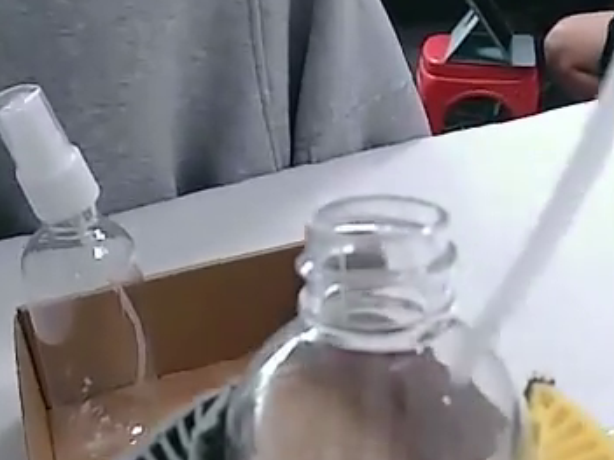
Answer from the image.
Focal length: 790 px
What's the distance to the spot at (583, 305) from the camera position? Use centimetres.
38.7 centimetres
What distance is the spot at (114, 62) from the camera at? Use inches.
17.9 inches
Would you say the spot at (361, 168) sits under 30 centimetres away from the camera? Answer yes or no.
no
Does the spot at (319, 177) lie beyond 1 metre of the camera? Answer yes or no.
no
